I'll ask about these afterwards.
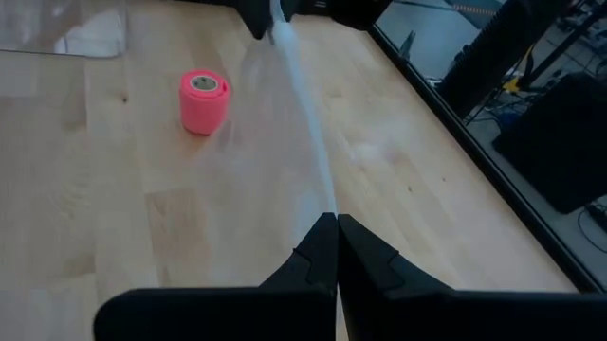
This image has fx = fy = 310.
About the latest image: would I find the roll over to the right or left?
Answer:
left
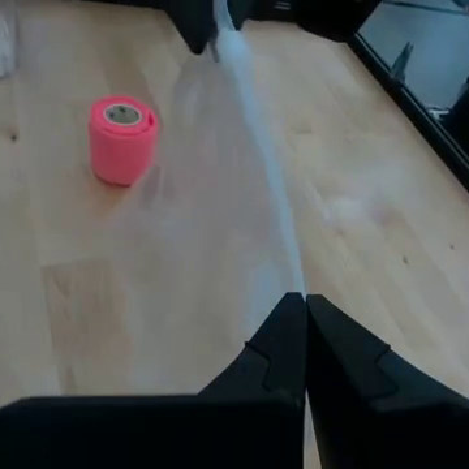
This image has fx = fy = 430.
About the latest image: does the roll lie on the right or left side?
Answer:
left
